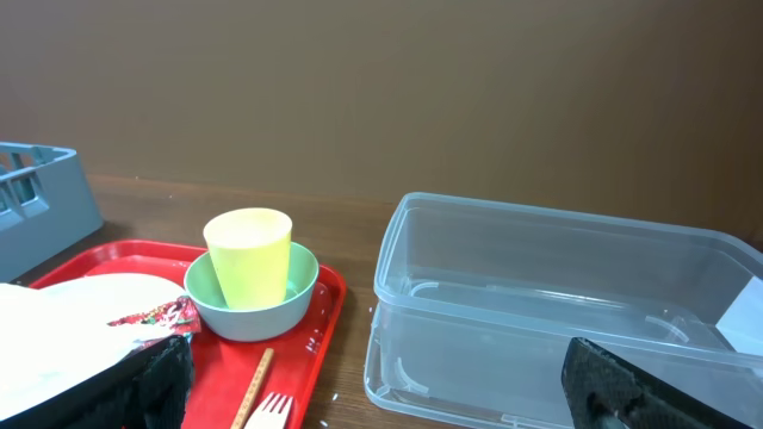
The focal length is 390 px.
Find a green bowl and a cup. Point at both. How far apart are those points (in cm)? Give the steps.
Green bowl: at (240, 325), depth ≈ 31.9 cm
Cup: at (247, 234), depth ≈ 33.9 cm
Gap in the image plane ≈ 7.5 cm
Depth gap = 33.9 − 31.9 = 2.0 cm
Straight-line distance = √(gap in the image plane² + depth gap²) = √(7.5² + 2.0²) = 7.8 cm
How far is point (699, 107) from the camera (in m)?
0.518
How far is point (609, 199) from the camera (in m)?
0.588
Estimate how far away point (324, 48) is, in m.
0.544
